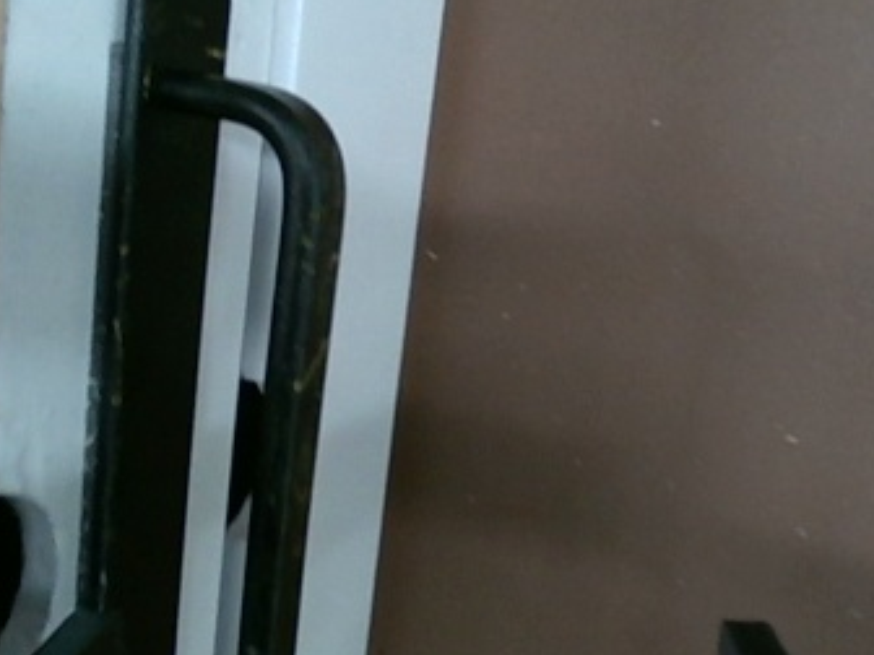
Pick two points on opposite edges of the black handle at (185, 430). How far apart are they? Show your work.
Real size ≈ 3.8 cm
Edges: (95, 424), (315, 441)
Apparent size = √((315 - 95)² + (441 - 424)²) = 221 px
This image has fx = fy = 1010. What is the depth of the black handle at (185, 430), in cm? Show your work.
Depth = focal length × real size / apparent size = 1010 × 3.8 / 221 = 17.4 cm
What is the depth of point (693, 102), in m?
0.306
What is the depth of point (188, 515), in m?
0.202
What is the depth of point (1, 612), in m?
0.159
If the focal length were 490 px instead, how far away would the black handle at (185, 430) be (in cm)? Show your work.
Depth = focal length × real size / apparent size = 490 × 3.8 / 221 = 8.4 cm
